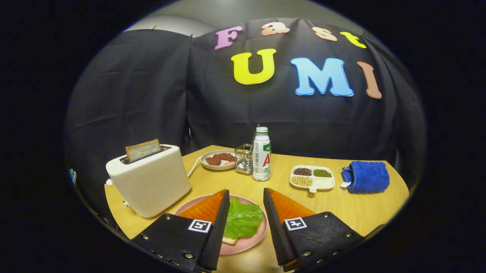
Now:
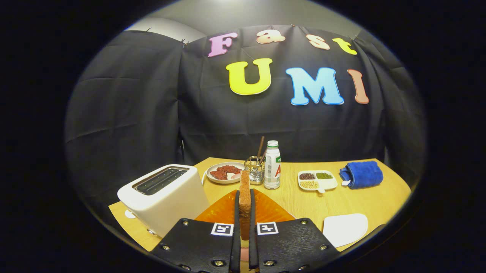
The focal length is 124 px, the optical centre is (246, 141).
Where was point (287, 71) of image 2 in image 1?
[292, 61]
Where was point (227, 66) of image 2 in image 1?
[232, 57]
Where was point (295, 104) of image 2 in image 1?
[300, 94]
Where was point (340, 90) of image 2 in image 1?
[349, 82]
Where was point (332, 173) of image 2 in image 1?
[333, 171]
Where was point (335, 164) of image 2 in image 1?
[339, 162]
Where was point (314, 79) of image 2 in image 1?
[321, 69]
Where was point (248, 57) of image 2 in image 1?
[253, 48]
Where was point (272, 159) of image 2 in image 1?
[259, 146]
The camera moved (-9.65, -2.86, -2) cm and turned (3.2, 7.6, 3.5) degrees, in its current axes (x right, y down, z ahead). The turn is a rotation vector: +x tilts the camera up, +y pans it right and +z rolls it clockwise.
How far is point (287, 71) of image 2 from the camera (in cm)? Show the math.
In image 1: (292, 61)
Lens distortion: too large to triangulate
Depth ~ 65.4 cm
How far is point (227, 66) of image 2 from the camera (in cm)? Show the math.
In image 1: (232, 57)
Lens distortion: too large to triangulate
Depth ~ 74.3 cm
